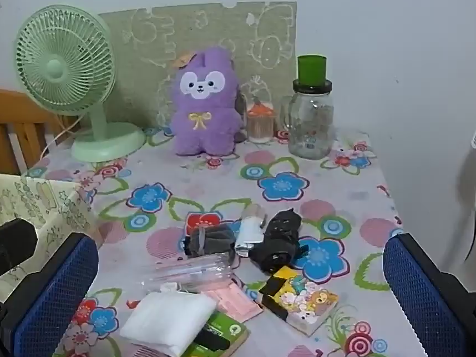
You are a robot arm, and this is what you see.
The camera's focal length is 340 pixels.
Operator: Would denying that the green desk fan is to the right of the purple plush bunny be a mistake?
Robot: no
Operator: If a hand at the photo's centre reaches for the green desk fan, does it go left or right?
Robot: left
